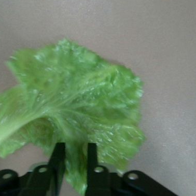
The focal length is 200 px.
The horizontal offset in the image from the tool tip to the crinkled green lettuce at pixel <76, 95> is 1 millimeter to the right.
